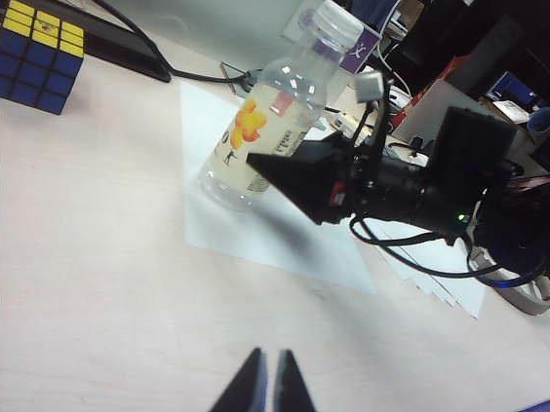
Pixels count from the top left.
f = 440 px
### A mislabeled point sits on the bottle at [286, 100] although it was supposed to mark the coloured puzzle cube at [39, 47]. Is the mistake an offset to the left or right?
right

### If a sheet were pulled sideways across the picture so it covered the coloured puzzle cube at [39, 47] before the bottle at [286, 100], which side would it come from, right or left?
left

